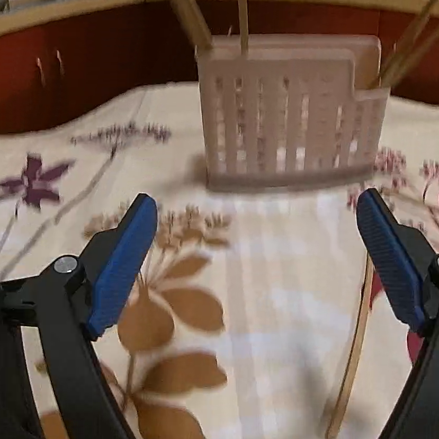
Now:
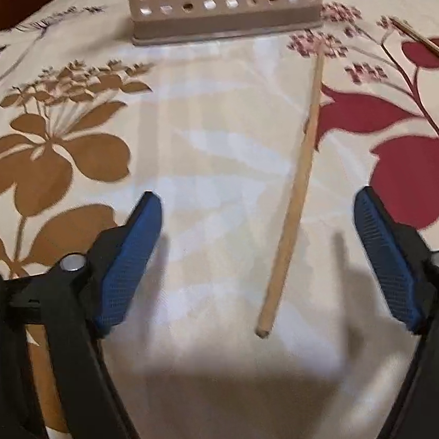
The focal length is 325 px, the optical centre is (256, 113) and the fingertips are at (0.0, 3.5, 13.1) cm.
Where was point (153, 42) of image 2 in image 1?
[226, 190]
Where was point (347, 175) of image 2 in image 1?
[392, 330]
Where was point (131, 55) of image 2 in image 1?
[207, 203]
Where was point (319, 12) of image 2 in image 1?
[371, 166]
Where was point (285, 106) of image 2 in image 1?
[345, 267]
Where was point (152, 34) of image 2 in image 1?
[225, 185]
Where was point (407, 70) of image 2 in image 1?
out of view
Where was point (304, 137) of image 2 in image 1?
[361, 297]
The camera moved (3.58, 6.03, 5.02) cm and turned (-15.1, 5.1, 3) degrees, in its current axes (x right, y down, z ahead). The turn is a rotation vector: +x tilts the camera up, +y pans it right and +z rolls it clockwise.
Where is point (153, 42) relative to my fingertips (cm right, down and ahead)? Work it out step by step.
Same point in image 1: (226, 190)
Lens distortion: too large to triangulate
Depth ≈ 27.7 cm
Right of the camera ≈ -9.2 cm
Down from the camera ≈ -6.4 cm
From the fingertips = (right, down, depth) − fingertips = (-9.2, -6.4, 27.7) − (0.0, 3.5, 13.1) = (-9.2, -9.9, 14.6) cm
If I closed now, would that point be between the fingertips? no
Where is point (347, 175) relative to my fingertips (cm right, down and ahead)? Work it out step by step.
Same point in image 1: (392, 330)
Lens distortion: too large to triangulate
Depth ≈ 16.3 cm
Right of the camera ≈ 4.8 cm
Down from the camera ≈ 3.3 cm
From the fingertips = (right, down, depth) − fingertips = (4.8, 3.3, 16.3) − (0.0, 3.5, 13.1) = (4.8, -0.2, 3.2) cm
If I closed now, would that point be between the fingertips? no
